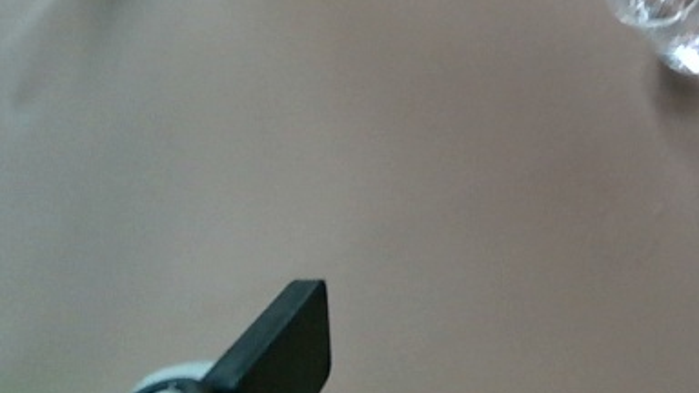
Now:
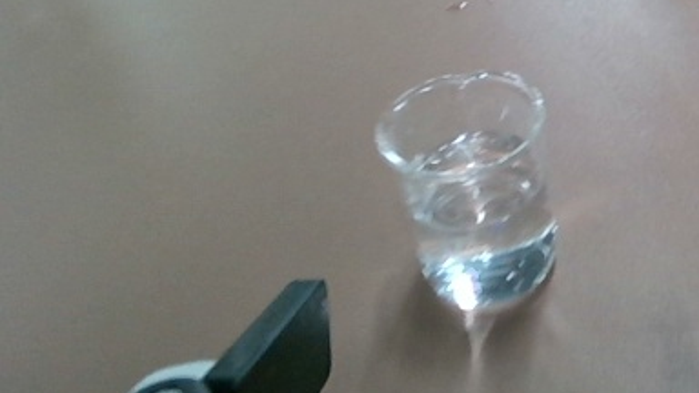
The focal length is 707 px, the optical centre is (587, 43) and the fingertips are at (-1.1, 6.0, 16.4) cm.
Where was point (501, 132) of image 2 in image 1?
out of view
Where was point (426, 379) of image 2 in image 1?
[696, 120]
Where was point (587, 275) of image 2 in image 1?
out of view
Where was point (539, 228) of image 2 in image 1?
out of view
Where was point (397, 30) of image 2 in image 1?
out of view
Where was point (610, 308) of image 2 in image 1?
out of view
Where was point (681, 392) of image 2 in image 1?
out of view
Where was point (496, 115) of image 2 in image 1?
out of view
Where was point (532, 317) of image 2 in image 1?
out of view
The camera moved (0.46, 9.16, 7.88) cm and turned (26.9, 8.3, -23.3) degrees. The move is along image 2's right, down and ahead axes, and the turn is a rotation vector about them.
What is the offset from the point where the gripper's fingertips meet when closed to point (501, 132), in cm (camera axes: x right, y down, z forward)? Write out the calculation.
In image 1: out of view, so can't triangulate
Estimated depth ~ 22.6 cm
Right of the camera = (x - centre x) * depth / focal length = (501 - 587) * 22.6 / 707 = -2.7 cm
Down from the camera = (y - centre y) * depth / focal length = (132 - 43) * 22.6 / 707 = 2.8 cm
Offset = (right, down, depth) - fingertips = (-2.7, 2.8, 22.6) - (-1.1, 6.0, 16.4) = (-1.6, -3.2, 6.2) cm
Is that point where the fingertips would close? no
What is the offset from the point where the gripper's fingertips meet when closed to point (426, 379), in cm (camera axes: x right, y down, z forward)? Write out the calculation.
In image 1: (696, 120)
Lens distortion: small
Without the rotation = (696, 120) rotated by (-26.9, -8.3, 23.3) degrees = (482, 517)
Shift in y = 517 - 379 = 138 px
Pixels from centre = 517 - 43 = 474 px
Depth = (focal length * move down - pixels from centre * move ahead) / shift = (707 * 9.16 - 474 * 7.88) / 138 = (6476.12 - 3735.12) / 138 = 2741 / 138 = 19.9 cm
Right of the camera ~ -4.6 cm
Down from the camera ~ 9.6 cm
Offset = (right, down, depth) - fingertips = (-4.6, 9.6, 19.9) - (-1.1, 6.0, 16.4) = (-3.5, 3.6, 3.5) cm
Is that point where the fingertips would close? no
